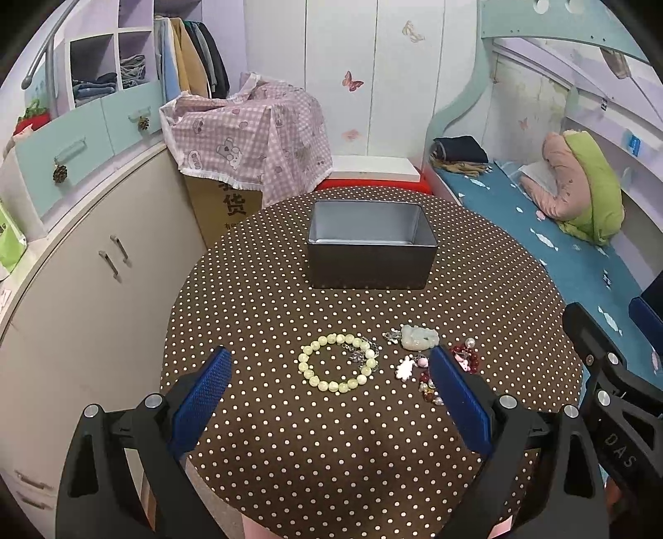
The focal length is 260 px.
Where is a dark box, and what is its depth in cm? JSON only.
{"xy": [362, 244], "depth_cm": 26.6}
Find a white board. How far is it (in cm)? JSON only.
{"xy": [335, 59], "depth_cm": 110.2}
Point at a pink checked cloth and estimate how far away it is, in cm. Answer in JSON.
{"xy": [259, 139], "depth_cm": 77.7}
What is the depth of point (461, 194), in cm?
113.0
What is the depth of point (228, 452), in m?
0.178
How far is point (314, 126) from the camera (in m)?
1.184
